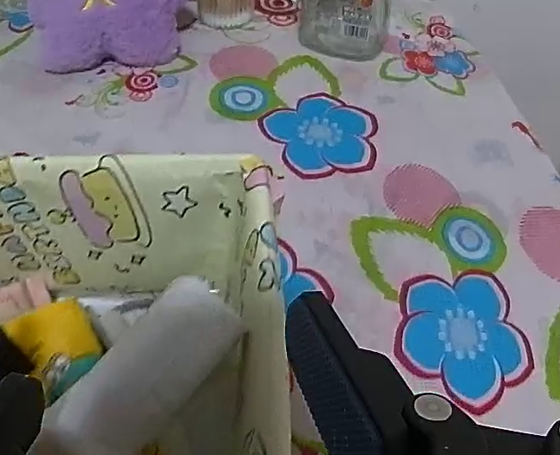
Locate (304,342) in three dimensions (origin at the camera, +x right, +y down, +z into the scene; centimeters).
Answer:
(0.6, 2.4, 11.3)

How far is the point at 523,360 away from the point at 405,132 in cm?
18.4

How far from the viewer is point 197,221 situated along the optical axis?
0.215 metres

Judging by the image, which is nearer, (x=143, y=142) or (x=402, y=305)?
(x=402, y=305)

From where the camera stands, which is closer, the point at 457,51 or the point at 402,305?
the point at 402,305

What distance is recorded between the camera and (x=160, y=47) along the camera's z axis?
405 mm

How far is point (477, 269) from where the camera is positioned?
0.976ft

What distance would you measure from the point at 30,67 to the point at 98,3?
0.094m

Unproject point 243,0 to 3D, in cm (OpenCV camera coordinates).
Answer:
(-2.7, -20.3, 45.2)

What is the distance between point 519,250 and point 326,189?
13.0 centimetres

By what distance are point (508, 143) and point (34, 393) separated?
0.366 meters

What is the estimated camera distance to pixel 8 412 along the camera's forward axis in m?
0.093

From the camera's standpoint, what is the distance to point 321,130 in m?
0.371

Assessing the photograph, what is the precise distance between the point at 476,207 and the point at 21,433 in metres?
0.299

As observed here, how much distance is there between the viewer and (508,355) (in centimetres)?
26.1

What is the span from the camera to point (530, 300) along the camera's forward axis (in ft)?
0.935

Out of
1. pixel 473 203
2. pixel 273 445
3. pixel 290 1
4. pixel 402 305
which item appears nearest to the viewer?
pixel 273 445

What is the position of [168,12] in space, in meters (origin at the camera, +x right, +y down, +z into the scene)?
(-0.086, -0.175, 0.403)

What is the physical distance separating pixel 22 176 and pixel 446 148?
284mm

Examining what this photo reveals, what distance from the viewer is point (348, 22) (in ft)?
1.337

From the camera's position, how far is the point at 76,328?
0.505ft

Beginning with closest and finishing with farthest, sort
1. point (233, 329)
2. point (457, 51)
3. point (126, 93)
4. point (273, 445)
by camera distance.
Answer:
point (273, 445) → point (233, 329) → point (126, 93) → point (457, 51)

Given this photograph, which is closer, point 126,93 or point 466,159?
point 466,159
